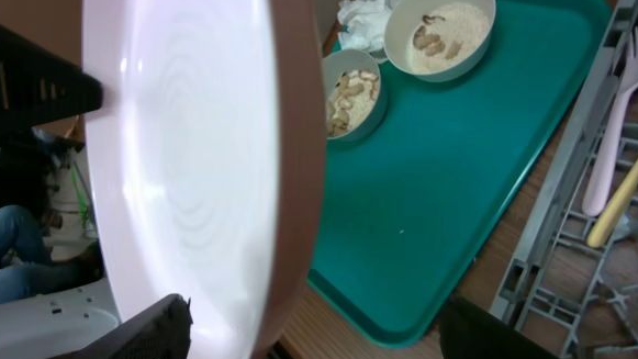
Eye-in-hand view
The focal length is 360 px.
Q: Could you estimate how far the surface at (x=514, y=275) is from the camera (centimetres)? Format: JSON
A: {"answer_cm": 25.5}
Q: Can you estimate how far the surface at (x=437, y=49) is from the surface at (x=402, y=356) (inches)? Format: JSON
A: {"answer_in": 13.6}
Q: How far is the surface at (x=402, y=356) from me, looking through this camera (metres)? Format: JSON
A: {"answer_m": 0.377}
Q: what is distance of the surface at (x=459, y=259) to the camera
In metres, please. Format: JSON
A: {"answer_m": 0.361}
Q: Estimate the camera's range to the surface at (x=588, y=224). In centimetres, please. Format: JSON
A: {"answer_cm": 29.7}
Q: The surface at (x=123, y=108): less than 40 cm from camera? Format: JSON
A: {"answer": true}
